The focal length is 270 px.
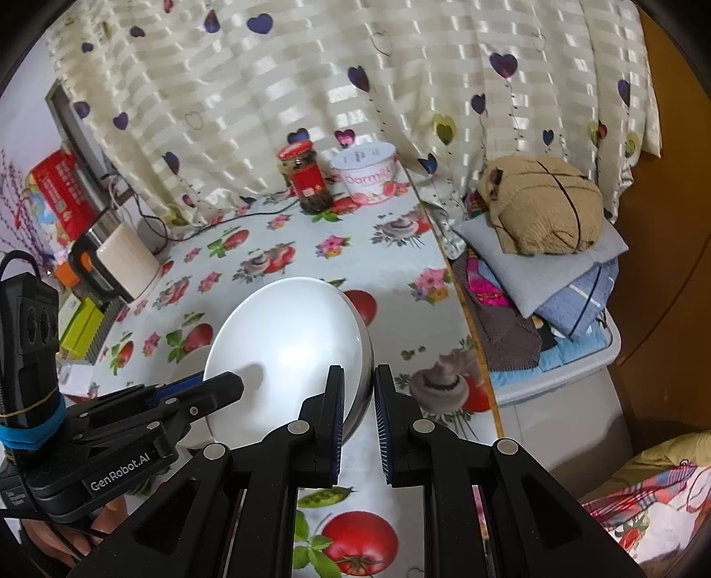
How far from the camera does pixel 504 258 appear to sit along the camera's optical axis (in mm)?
496

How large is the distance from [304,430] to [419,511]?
17.8 cm

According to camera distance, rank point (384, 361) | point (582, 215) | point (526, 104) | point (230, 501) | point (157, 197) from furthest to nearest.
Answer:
point (157, 197) > point (526, 104) > point (582, 215) > point (384, 361) > point (230, 501)

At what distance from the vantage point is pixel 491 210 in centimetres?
48.5

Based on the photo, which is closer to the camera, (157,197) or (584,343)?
(584,343)

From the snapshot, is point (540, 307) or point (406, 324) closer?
point (406, 324)

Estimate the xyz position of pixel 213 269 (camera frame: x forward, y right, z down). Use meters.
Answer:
(0.484, -0.277, -0.065)

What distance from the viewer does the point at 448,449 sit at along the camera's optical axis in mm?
67

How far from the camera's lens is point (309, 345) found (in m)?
0.175

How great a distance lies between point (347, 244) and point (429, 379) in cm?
24.2

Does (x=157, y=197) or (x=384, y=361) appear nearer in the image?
(x=384, y=361)

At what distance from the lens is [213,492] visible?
0.049 meters

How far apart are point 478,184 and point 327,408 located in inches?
24.76

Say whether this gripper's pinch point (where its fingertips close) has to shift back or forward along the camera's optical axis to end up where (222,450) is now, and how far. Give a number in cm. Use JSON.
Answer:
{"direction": "back", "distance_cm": 6.4}

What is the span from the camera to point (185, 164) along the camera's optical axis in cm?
46.6

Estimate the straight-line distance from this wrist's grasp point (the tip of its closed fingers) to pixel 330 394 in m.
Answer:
0.034

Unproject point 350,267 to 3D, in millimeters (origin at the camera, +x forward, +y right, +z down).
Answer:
(373, -5, -48)

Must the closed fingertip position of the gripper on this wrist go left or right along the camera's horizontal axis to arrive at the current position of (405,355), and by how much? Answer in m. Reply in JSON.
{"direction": "right", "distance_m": 0.050}

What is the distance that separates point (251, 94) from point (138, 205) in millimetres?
397

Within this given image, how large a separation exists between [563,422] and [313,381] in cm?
100.5

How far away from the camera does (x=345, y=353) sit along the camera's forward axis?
15.8 cm

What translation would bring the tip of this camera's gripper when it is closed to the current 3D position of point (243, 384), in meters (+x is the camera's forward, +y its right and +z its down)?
(0.036, -0.075, 0.018)

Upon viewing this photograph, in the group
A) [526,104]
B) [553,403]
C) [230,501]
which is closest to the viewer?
[230,501]

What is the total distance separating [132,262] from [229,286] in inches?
12.41

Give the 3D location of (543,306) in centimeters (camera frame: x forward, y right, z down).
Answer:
(46.5, 38.8, 0.7)

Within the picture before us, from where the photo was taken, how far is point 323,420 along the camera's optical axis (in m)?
0.084

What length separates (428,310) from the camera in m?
0.295
